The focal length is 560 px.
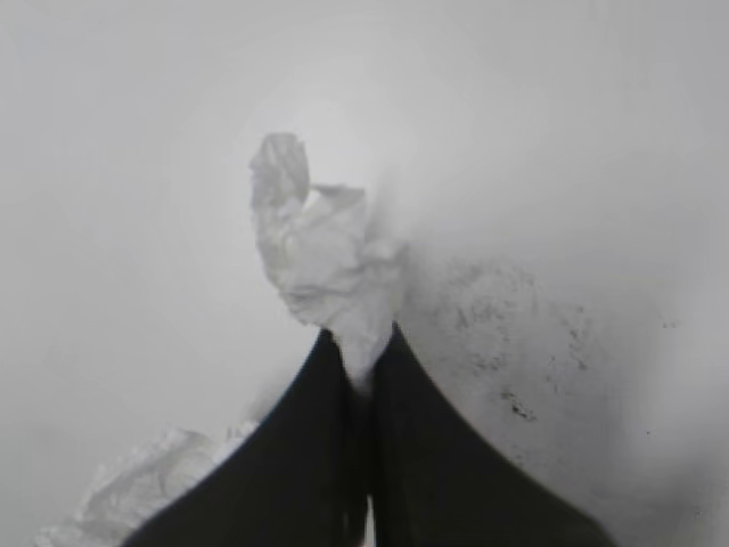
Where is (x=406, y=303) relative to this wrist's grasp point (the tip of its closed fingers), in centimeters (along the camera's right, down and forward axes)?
(1.3, -0.9, 5.4)

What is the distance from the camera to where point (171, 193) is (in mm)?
182

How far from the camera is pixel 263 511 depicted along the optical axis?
6.1cm

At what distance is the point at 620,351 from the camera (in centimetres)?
17.0

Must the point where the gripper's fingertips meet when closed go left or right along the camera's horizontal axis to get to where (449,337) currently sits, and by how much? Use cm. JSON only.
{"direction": "right", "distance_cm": 2.7}

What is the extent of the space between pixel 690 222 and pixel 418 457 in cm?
13.3

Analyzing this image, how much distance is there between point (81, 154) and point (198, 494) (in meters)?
0.15

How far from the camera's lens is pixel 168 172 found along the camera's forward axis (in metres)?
0.18

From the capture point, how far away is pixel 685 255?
166 mm

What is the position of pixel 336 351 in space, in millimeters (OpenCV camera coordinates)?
(-6, 18, 103)

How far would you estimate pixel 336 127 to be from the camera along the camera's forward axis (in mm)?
174

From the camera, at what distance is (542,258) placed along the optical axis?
170mm

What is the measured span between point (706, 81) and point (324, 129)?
0.367 feet

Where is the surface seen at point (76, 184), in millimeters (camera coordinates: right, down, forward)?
(-96, -23, 186)

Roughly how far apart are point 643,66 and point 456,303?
87mm

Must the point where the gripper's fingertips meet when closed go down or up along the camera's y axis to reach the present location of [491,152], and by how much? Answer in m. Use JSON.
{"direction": "up", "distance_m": 0.056}

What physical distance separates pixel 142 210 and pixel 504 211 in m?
0.12

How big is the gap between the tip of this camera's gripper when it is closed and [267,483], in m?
0.06

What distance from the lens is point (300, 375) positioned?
0.10 m

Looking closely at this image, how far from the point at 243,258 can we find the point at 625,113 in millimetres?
124

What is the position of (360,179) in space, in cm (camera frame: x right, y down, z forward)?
(-0.2, -2.3, 17.4)

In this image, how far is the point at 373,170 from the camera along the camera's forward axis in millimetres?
174
